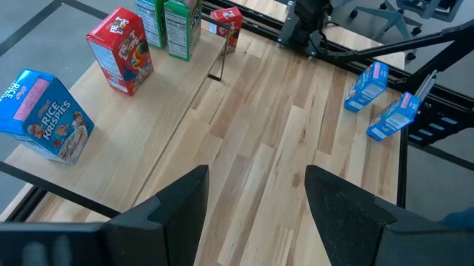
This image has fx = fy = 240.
Q1. If you stood in front of the camera looking at it, would the red box at [117, 38] be on your right? Answer in JSON.
A1. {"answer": "yes"}

Q2. Is the strip of image to the left of the blue cereal box at [45, 120] narrower than the strip to its right? Answer in JSON.
A2. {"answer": "yes"}

Q3. Would lifting the red box at [117, 38] straight up in the picture leave it on the right side of the image? Answer in JSON.
A3. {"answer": "no"}

